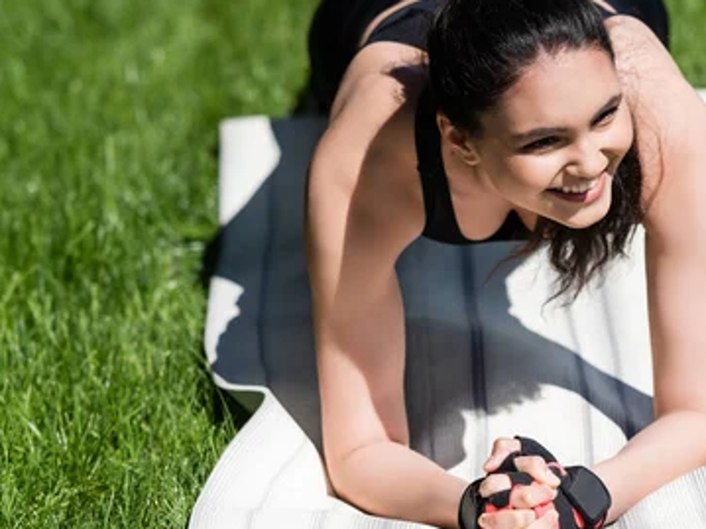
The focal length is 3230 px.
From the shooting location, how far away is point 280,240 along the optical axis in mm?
8855

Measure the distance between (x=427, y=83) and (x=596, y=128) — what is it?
642 millimetres

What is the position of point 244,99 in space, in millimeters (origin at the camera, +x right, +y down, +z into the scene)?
(-351, -537, 10502)

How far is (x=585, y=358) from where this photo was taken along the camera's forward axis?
7706 millimetres

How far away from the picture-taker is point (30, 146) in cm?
983

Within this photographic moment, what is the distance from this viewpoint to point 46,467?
7.05m

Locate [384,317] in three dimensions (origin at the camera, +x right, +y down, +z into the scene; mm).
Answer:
(67, 113, 6860)

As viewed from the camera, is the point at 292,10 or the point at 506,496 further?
the point at 292,10

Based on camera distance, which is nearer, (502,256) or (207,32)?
(502,256)

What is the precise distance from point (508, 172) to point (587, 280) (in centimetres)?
95

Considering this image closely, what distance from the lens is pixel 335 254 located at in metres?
6.67

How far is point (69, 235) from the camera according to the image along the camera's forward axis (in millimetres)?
8769

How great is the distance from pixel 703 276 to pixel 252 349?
159cm

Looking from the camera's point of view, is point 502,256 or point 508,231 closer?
point 508,231

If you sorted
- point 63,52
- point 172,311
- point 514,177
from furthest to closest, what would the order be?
point 63,52 > point 172,311 > point 514,177

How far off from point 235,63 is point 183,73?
0.70ft

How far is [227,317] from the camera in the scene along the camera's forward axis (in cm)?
816

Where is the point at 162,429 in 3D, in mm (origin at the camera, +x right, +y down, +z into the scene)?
(-432, 374, 7330)

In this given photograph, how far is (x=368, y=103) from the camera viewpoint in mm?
6478

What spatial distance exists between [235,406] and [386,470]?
1074 mm

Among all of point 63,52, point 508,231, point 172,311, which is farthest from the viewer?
point 63,52

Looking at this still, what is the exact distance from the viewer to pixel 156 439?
732 centimetres

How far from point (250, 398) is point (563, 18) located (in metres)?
2.12
